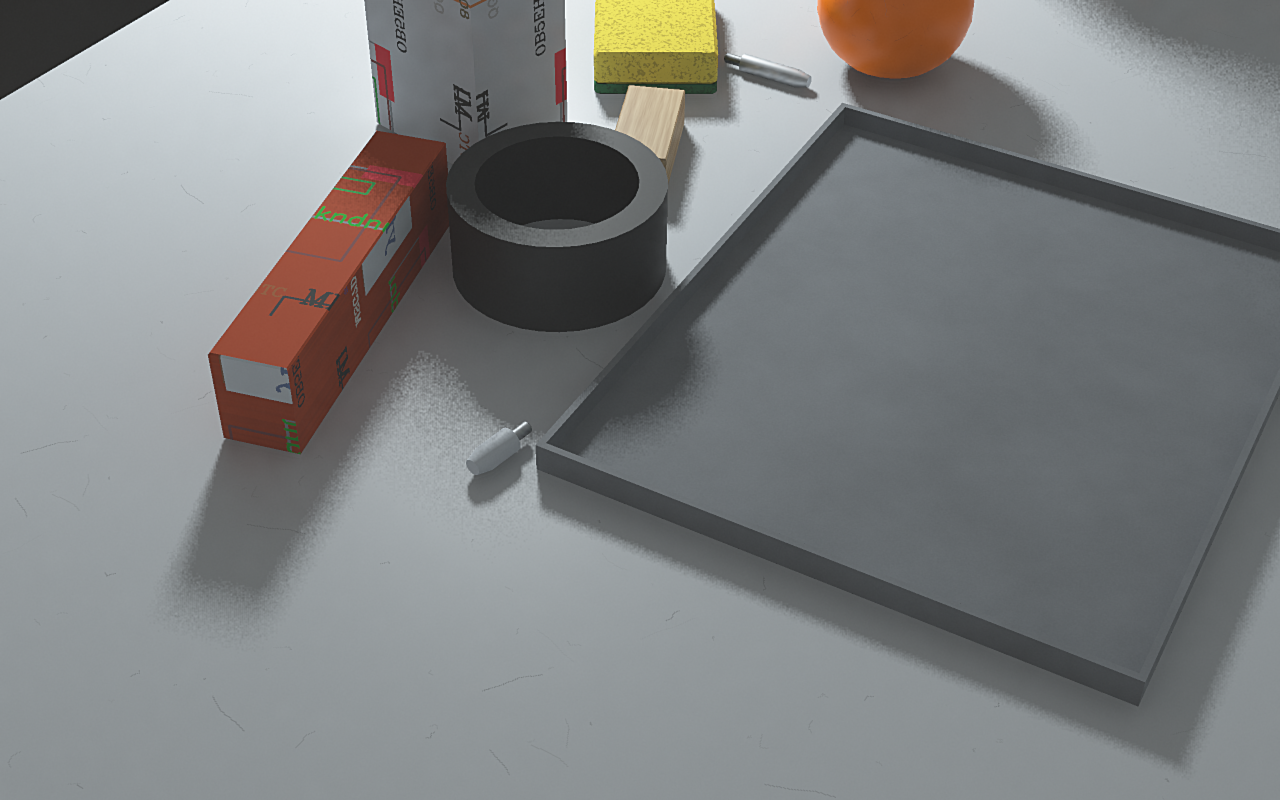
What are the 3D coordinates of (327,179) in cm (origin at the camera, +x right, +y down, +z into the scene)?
(-15.9, -11.2, 93.0)

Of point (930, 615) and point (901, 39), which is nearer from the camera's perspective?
point (930, 615)

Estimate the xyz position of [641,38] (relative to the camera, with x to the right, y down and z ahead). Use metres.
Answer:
(0.001, -0.195, 0.989)

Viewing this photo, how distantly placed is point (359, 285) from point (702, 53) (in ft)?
0.89

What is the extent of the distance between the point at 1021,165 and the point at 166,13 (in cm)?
49.5

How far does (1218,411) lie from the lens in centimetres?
79.4

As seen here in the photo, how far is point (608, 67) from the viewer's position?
3.221ft

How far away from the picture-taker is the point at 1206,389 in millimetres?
805

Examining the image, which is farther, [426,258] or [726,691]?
[426,258]

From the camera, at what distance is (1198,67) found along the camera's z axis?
3.339ft

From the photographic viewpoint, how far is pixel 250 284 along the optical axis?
86.3 cm

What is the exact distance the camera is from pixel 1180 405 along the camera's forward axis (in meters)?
0.80

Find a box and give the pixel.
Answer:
[331, 294]

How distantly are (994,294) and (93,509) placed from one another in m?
0.41

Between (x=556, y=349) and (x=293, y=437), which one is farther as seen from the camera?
(x=556, y=349)

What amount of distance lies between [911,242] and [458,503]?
27.3 centimetres

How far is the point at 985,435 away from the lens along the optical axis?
0.78m

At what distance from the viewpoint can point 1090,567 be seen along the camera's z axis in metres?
0.72
